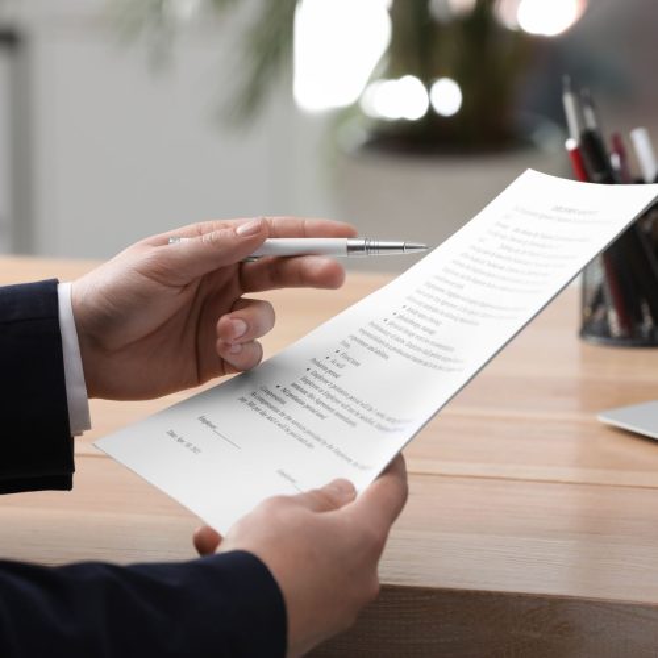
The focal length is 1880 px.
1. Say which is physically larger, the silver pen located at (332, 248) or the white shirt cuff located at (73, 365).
silver pen
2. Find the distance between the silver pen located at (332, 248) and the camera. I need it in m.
0.979
